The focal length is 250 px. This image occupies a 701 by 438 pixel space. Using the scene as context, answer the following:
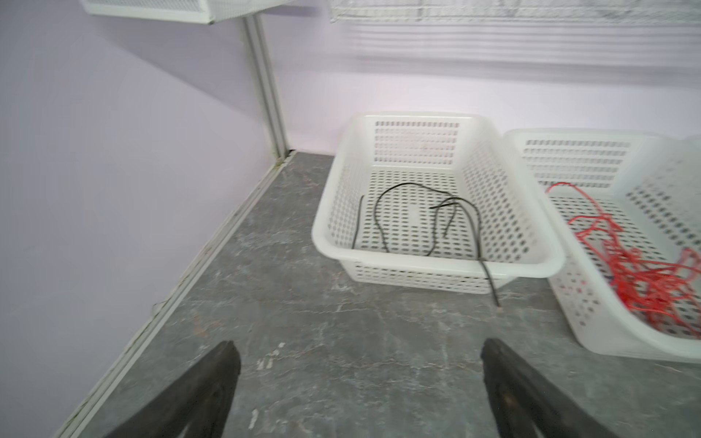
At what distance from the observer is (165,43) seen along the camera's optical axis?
1.126ft

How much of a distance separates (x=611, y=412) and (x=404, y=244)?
26.8cm

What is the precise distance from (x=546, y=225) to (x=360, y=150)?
32.7cm

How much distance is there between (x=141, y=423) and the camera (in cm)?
5.9

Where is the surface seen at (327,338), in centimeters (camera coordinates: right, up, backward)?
(-3.4, -14.1, -30.2)

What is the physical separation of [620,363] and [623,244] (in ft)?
0.626

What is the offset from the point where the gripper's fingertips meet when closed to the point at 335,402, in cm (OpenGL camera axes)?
(-2.0, -13.2, -16.4)

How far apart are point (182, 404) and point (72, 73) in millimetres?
360

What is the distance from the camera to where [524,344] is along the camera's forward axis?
0.288 meters

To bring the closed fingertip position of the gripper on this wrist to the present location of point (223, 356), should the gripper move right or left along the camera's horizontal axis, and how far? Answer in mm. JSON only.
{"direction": "left", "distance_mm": 46}

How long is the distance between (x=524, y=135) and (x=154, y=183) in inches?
23.19

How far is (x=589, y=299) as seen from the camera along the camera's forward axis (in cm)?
24.9

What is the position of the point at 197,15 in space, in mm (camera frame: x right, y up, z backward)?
(-138, 163, -214)

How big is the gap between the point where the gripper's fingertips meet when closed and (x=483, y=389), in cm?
24.6

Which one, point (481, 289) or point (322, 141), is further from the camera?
point (322, 141)

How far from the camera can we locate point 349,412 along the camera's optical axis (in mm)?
252

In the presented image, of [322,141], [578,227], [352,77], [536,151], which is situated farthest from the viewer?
[322,141]

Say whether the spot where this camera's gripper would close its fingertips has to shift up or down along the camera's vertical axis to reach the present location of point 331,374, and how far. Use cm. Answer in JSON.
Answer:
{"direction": "down", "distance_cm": 11.6}

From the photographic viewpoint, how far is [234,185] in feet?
1.694

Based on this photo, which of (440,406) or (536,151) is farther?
(536,151)

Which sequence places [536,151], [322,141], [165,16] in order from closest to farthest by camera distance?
[165,16] → [536,151] → [322,141]

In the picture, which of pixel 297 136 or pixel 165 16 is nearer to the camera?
pixel 165 16

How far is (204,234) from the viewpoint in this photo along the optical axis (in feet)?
1.484

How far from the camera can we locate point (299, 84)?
1.774ft

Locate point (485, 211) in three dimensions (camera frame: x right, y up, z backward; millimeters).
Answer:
(202, 6, -382)

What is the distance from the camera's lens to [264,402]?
0.260 m

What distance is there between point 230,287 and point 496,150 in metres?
0.449
